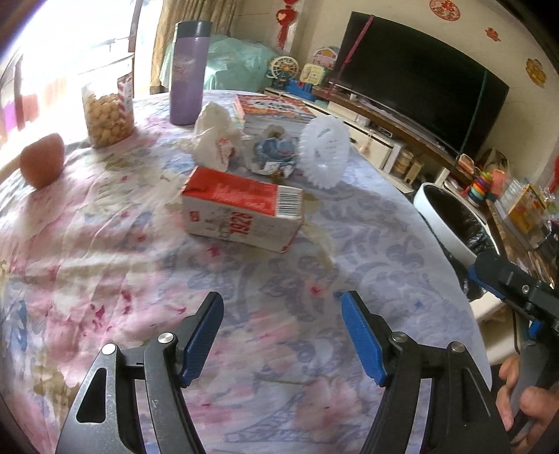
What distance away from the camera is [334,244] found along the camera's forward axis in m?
0.194

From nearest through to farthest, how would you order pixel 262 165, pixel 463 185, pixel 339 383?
1. pixel 339 383
2. pixel 262 165
3. pixel 463 185

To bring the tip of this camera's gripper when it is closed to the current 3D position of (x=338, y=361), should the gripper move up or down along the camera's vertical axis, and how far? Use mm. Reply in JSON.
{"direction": "down", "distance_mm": 46}

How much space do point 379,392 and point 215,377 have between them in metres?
0.112

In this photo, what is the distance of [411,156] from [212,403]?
143.9cm

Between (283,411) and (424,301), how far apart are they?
0.160m

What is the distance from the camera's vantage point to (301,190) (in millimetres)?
156

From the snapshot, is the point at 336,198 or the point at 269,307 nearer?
the point at 269,307

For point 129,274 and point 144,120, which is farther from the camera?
point 144,120

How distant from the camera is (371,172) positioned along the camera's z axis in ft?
1.016

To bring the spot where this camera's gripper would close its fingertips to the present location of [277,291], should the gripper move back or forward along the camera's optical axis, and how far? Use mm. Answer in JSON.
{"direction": "forward", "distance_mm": 23}

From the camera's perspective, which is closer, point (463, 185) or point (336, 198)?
point (336, 198)

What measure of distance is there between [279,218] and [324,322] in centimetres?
7.9

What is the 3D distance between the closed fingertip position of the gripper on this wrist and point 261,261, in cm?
4.4

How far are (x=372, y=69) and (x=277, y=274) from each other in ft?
5.085

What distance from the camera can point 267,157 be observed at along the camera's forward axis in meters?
0.222

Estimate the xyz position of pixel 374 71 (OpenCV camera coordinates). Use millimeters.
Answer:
(613, -1113, 1003)

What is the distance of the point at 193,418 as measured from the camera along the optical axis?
8.7 centimetres

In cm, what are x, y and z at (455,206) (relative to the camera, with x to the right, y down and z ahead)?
(33.4, -6.7, 31.7)

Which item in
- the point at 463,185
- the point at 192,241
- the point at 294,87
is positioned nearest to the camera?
the point at 192,241

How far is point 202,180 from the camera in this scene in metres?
0.140

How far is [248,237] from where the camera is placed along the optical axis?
0.163 metres

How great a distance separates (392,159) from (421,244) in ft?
3.855

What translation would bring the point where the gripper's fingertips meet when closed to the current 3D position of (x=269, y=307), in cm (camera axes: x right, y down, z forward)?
(-0.8, 1.0, 1.4)

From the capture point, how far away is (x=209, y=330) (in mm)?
88

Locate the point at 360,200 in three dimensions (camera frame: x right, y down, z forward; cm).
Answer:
(9.4, -4.9, 24.6)

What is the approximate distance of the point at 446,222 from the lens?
335mm
